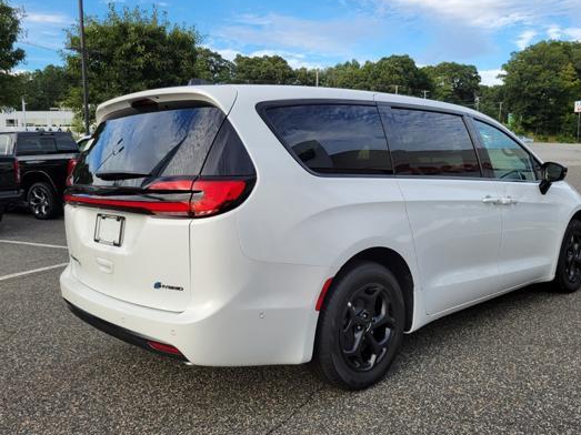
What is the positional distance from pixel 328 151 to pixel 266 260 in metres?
0.75

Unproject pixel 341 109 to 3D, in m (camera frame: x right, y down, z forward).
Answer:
(0.30, -0.63, 3.08)

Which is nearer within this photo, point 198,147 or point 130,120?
point 198,147

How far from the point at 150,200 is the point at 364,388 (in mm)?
1553

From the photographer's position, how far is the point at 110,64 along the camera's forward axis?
2035cm

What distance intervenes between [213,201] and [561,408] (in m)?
2.08

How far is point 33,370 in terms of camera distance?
11.0 feet

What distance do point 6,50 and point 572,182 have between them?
1968 centimetres

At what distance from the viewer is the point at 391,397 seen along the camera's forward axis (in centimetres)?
289

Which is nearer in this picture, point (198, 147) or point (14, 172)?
point (198, 147)

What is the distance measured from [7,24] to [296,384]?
1983cm

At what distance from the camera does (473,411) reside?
2731mm

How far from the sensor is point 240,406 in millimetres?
2840

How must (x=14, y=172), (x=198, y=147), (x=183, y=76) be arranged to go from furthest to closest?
(x=183, y=76) > (x=14, y=172) > (x=198, y=147)

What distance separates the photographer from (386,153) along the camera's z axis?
318 centimetres

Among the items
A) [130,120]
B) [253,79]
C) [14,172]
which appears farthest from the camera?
[253,79]

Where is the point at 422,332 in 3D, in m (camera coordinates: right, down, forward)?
(0.98, 0.85, 3.92)

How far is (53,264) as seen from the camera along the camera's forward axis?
632cm

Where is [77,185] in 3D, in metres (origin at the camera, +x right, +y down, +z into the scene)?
(-1.26, -0.19, 3.19)

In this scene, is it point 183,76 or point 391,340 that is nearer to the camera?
point 391,340

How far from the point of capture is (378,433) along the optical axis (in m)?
2.55

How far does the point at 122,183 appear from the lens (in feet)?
9.07

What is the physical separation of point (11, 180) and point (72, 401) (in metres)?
6.95
